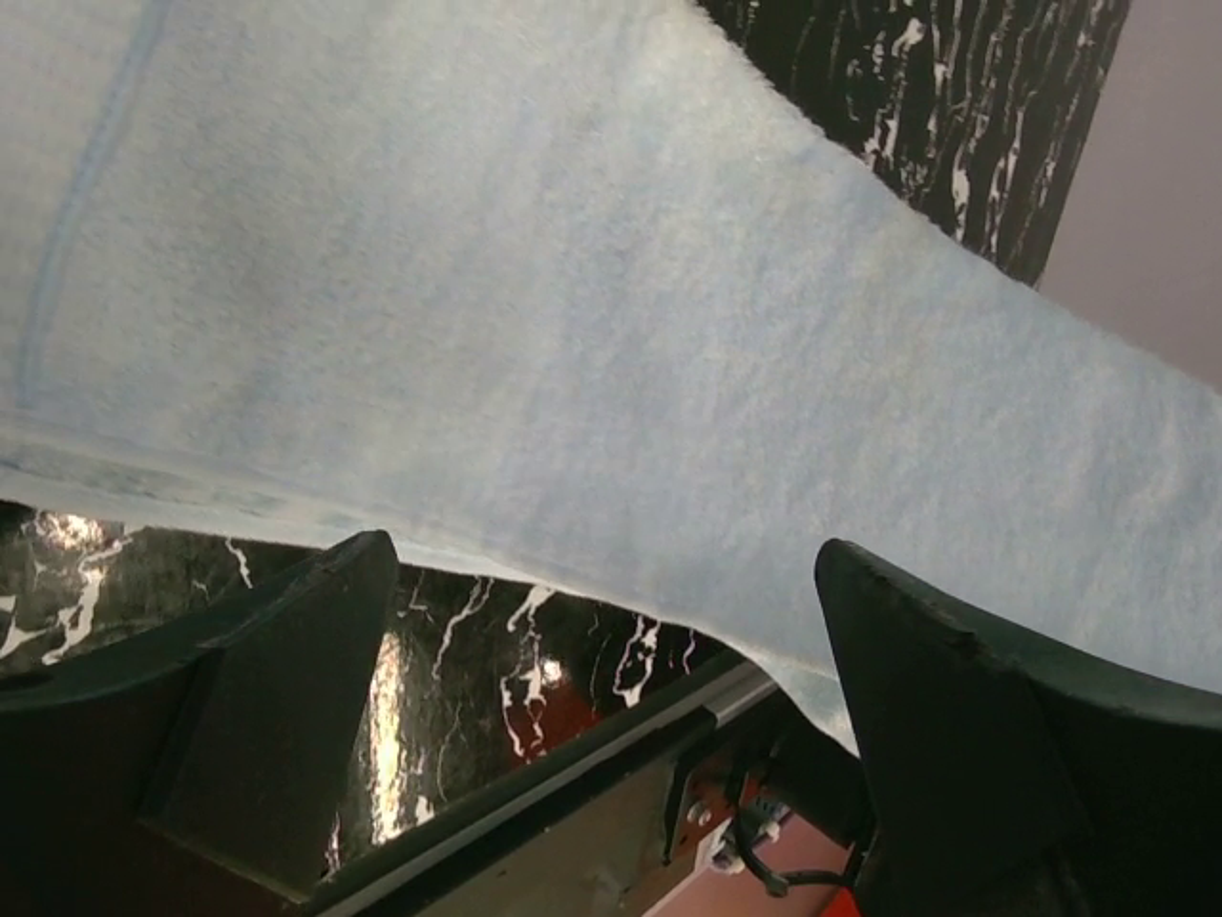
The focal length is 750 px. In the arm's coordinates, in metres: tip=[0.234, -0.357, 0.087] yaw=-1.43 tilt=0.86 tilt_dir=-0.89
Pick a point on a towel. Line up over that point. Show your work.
Towel: at (506, 285)
Going straight down, the gripper lands at: (410, 447)
Offset right in the picture: about 0.034 m
Offset up in the picture: about 0.038 m
Picture right, in the arm's axes = (cos(yaw), sin(yaw)) = (cos(-1.43), sin(-1.43)) = (0.140, -0.990)
Picture up, in the arm's axes = (-sin(yaw), cos(yaw)) = (0.990, 0.140)
Move = offset right * picture right + offset up * picture up = 0.034 * (0.140, -0.990) + 0.038 * (0.990, 0.140) = (0.042, -0.028) m
Goal = tip + move = (0.234, -0.357) + (0.042, -0.028) = (0.276, -0.385) m
Length of the move = sqrt(0.042^2 + (-0.028)^2) = 0.050 m
Lined up before the move (within 0.02 m)? 0.050 >= 0.02, so no
